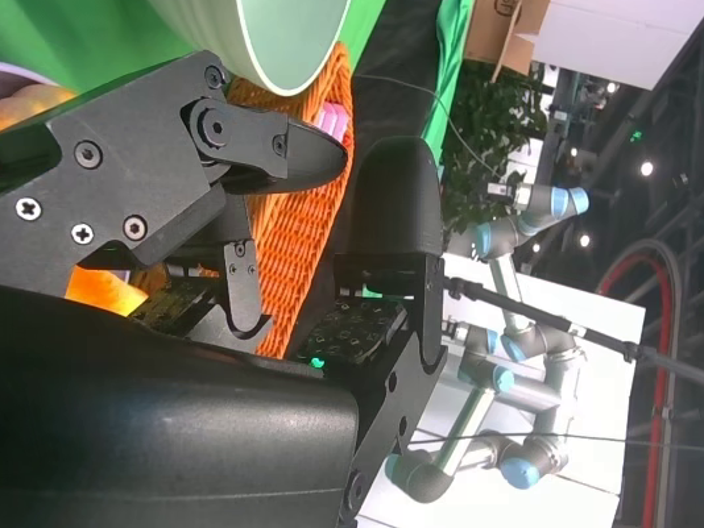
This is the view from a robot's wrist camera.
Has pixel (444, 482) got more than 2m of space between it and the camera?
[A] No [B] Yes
A

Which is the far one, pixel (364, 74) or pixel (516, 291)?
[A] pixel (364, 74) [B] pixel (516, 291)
B

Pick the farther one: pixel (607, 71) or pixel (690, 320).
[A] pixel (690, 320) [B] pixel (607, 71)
A

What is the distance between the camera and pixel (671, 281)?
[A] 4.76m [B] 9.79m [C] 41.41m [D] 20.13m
A

